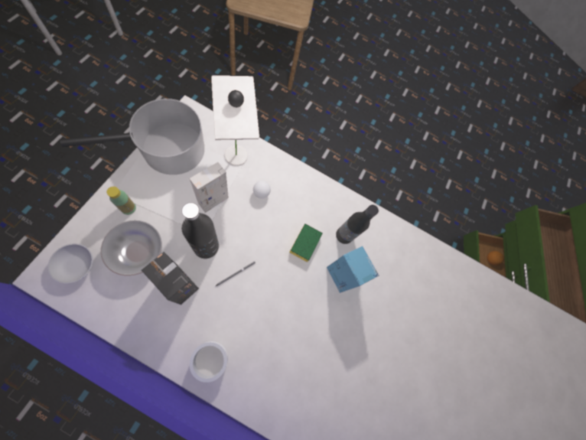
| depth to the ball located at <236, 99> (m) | 0.752 |
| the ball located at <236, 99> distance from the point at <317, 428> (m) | 0.872 |
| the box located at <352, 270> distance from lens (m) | 0.776 |
